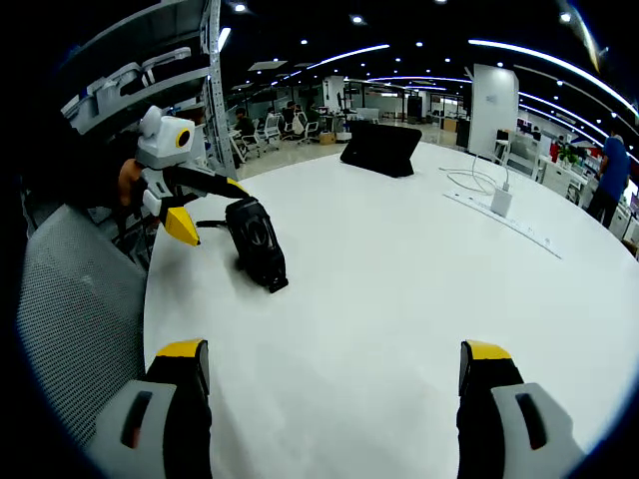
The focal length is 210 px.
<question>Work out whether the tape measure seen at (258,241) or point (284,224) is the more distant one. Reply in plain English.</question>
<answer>Between the tape measure seen at (258,241) and point (284,224), the greater distance from the camera belongs to point (284,224).</answer>
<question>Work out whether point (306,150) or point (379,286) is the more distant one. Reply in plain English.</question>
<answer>Between point (306,150) and point (379,286), the greater distance from the camera belongs to point (306,150).</answer>
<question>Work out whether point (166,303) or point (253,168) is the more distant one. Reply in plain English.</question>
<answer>Between point (166,303) and point (253,168), the greater distance from the camera belongs to point (253,168).</answer>
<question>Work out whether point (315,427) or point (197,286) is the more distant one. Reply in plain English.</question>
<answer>Between point (315,427) and point (197,286), the greater distance from the camera belongs to point (197,286).</answer>
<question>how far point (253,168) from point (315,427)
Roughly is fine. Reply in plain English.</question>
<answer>The direct distance between point (253,168) and point (315,427) works out to 380 cm.</answer>
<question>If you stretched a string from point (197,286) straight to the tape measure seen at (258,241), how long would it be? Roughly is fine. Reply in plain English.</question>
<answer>The estimated distance from the tape measure seen at (258,241) to point (197,286) is 12 cm.</answer>
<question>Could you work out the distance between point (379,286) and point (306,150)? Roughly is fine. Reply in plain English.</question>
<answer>In the real scene, point (379,286) and point (306,150) are separated by 436 cm, point to point.</answer>
